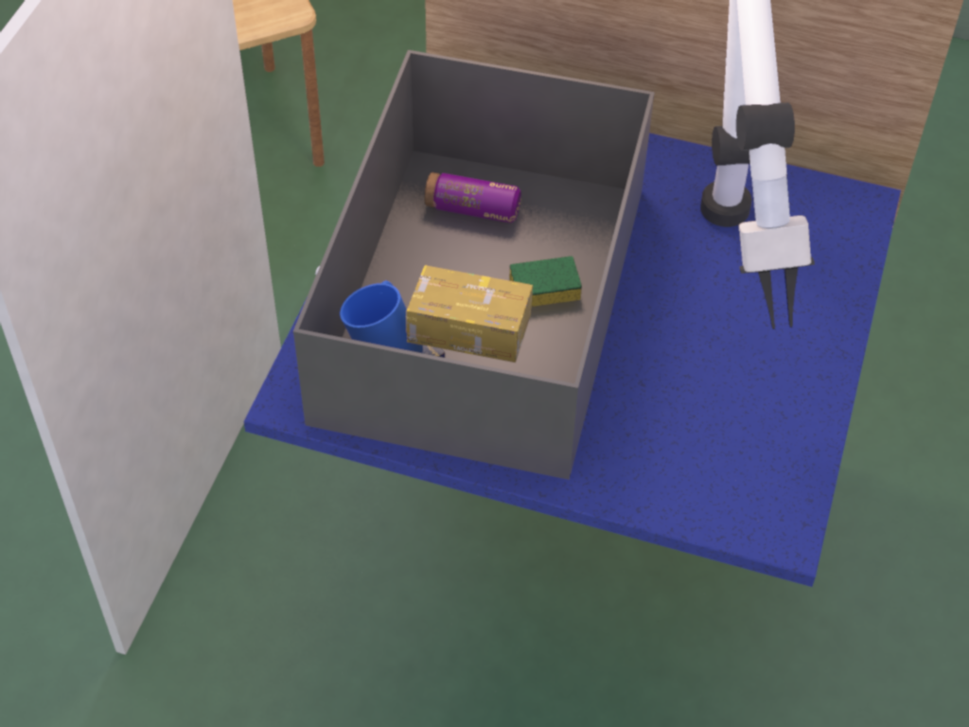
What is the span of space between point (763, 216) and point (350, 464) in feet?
4.729

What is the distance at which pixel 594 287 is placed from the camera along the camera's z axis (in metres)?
2.555

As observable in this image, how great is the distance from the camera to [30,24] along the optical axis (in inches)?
86.59

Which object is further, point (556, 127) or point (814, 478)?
point (556, 127)

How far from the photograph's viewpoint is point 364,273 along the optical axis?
8.375 feet

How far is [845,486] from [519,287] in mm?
1401

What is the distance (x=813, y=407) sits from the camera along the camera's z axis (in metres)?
2.417

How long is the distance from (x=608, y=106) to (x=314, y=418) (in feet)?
2.266

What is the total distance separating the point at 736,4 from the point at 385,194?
0.626 m

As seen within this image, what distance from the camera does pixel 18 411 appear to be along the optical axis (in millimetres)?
3532

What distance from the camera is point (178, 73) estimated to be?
2.716 metres

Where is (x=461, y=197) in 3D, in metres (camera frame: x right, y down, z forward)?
(-0.038, -0.269, 2.605)

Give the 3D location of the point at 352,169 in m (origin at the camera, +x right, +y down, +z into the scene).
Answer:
(-0.329, -0.482, 4.003)

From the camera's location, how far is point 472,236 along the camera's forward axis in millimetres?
2620

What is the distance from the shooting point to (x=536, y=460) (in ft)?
7.588

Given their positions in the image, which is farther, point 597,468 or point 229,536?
point 229,536

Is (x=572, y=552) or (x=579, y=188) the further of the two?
(x=572, y=552)

